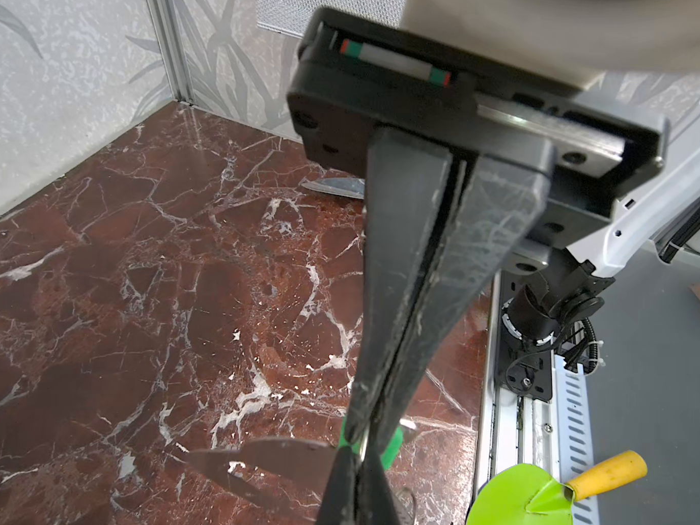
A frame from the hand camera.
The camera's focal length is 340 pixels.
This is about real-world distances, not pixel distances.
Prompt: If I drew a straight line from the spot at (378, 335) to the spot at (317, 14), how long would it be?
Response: 8.3 centimeters

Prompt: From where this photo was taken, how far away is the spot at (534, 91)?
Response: 8.8 centimeters

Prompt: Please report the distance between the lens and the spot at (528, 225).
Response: 8.3 centimeters

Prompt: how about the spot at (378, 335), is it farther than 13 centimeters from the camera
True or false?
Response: False

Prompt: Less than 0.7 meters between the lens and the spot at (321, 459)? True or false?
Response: True

